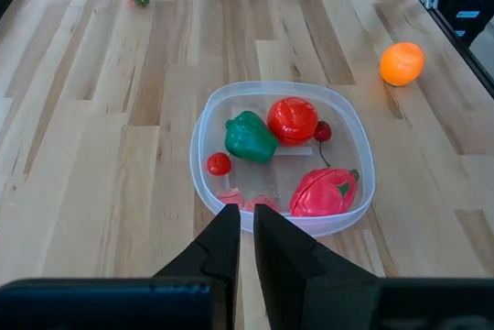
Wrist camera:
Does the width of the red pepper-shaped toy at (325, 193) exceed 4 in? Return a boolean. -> false
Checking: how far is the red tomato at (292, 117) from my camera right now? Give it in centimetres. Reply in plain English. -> Measured from the camera, the red tomato at (292, 117) is 31 cm away.
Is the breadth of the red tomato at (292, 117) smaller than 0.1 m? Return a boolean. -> true
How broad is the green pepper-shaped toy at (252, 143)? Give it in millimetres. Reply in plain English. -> The real width of the green pepper-shaped toy at (252, 143) is roughly 59 mm.
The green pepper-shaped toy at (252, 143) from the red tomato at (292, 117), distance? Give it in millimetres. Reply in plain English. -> In the real scene, the green pepper-shaped toy at (252, 143) and the red tomato at (292, 117) are separated by 51 mm, point to point.
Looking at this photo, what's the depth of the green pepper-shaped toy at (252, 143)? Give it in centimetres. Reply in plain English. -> In camera coordinates, the green pepper-shaped toy at (252, 143) has a depth of 30 cm.
